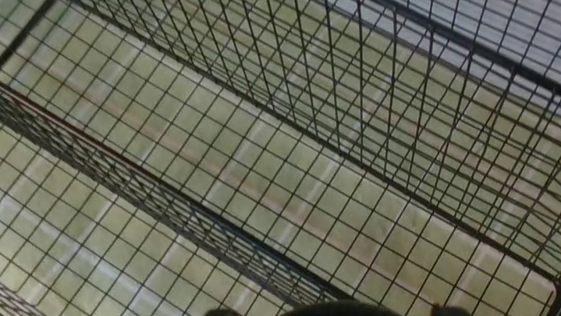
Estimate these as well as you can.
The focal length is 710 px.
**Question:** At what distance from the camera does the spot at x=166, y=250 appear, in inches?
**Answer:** roughly 16.2 inches

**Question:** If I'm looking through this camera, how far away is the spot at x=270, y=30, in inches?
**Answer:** roughly 17.8 inches

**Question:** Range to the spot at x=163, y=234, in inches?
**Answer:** roughly 16.4 inches

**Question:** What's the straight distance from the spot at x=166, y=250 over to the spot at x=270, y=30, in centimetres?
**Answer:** roughly 15.2 centimetres

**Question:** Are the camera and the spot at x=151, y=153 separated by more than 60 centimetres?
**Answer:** no

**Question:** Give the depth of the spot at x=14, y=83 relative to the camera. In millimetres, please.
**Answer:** roughly 472 millimetres

